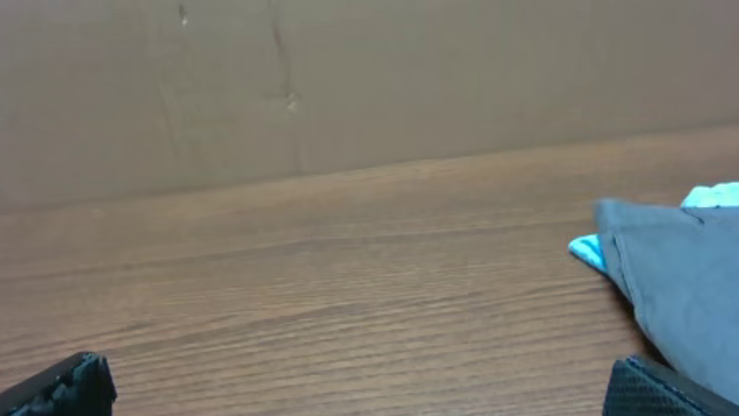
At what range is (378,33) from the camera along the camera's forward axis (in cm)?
58.1

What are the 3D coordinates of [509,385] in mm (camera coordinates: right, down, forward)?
(84, 106, 326)

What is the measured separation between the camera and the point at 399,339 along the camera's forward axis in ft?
1.224

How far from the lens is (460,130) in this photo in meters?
0.630

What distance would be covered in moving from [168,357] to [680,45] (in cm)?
60.4

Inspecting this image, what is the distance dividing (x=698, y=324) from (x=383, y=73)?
16.07 inches

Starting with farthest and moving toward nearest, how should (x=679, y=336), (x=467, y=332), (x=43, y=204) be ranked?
(x=43, y=204), (x=467, y=332), (x=679, y=336)

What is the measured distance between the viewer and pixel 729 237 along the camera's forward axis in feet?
1.173

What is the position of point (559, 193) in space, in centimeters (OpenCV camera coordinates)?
(18.5, -1.5, 52.3)

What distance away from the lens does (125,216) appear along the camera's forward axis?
618 mm

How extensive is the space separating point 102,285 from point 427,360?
319 mm

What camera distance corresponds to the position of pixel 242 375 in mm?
363

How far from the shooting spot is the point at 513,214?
500mm

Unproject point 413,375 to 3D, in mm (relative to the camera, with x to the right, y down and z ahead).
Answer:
(28, 106, 343)

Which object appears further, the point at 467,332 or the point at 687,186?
the point at 687,186

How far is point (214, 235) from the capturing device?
0.546 metres

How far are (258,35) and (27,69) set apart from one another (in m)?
0.276

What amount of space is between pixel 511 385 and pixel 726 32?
498 mm

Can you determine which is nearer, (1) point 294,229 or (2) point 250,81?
(1) point 294,229

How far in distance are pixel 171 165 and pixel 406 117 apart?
0.294 meters

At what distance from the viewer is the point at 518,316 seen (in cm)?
37.7

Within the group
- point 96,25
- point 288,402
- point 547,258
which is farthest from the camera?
point 96,25
